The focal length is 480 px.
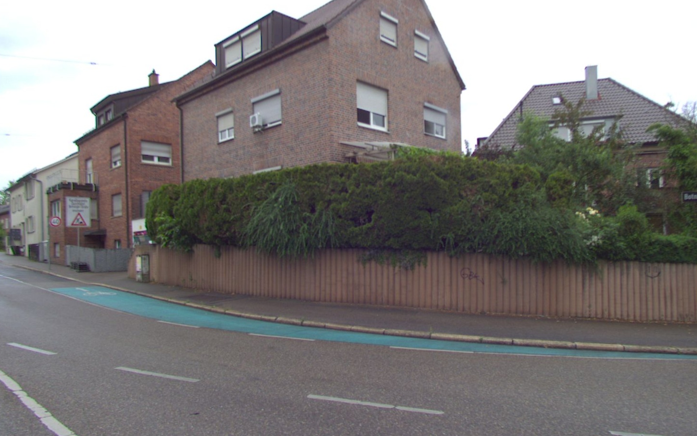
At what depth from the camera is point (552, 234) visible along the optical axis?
1221cm

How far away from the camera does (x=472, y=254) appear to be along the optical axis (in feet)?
42.2

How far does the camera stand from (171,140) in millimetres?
29480

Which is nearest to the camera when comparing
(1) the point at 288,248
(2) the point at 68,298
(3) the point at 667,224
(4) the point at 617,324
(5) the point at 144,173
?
(4) the point at 617,324

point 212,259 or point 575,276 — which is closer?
point 575,276

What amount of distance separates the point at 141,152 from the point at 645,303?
2621cm

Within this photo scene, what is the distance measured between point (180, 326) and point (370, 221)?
19.1 feet

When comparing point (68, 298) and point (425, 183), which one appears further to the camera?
point (68, 298)

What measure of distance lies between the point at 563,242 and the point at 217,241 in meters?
10.6

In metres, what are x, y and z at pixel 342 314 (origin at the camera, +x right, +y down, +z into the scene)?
(-0.16, 2.43, 12.24)

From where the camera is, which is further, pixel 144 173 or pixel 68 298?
pixel 144 173

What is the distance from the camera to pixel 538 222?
12.2m

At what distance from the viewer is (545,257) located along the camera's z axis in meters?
12.3

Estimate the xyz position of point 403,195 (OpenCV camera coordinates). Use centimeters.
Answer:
(147, -58, 1290)

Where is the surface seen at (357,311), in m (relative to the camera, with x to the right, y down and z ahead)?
(0.25, 2.46, 12.89)

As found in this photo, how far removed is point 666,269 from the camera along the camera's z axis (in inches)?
495

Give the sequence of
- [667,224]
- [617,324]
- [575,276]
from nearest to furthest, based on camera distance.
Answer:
1. [617,324]
2. [575,276]
3. [667,224]

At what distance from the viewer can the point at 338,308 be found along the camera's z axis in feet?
44.0

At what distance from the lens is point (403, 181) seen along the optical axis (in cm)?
1284

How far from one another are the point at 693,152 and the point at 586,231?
12.9 ft

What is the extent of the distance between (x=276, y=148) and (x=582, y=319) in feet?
39.7

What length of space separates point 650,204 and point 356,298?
15200 millimetres

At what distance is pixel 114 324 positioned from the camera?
35.0ft
